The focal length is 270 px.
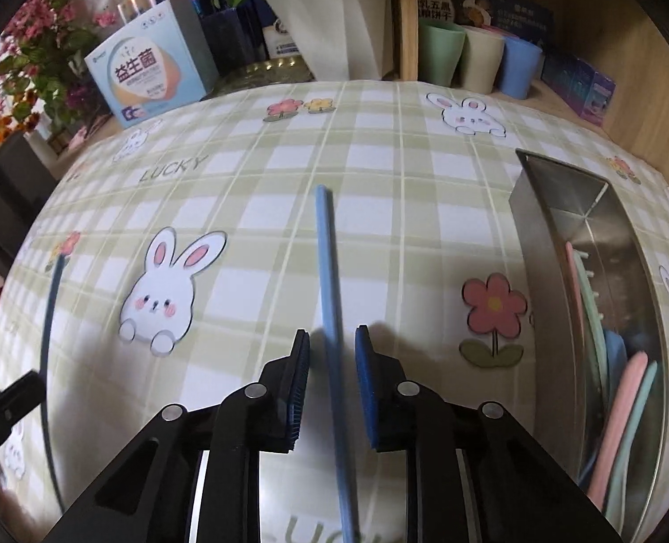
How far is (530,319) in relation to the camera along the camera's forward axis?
4.83 inches

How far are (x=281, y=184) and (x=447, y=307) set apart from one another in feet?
0.465

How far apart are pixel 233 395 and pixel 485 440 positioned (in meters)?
0.074

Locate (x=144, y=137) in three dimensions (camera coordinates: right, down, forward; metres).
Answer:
(-0.288, -0.205, 0.305)

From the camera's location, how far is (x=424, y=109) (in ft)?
0.778

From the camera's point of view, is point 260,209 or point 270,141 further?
point 270,141

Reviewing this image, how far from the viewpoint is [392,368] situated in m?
0.091

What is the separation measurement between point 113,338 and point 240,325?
0.107 m

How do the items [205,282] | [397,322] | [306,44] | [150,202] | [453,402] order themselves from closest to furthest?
[453,402] < [397,322] < [205,282] < [150,202] < [306,44]

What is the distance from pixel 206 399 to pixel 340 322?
8.2cm

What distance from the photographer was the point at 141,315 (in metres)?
0.150

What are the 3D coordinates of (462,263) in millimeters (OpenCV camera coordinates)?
(73, -5, 145)

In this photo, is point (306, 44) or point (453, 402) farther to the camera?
point (306, 44)

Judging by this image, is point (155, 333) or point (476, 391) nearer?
point (476, 391)

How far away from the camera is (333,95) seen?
269 mm

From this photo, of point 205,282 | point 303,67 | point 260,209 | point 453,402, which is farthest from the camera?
point 303,67

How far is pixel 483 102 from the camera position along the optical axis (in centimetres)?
24.8

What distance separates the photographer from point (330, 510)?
8.9 centimetres

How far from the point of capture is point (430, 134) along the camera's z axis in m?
0.211

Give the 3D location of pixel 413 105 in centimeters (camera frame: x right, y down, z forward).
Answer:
(8.3, -17.5, 24.2)

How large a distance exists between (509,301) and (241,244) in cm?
16.5

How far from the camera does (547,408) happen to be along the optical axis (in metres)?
0.087

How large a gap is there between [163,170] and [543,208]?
326 mm
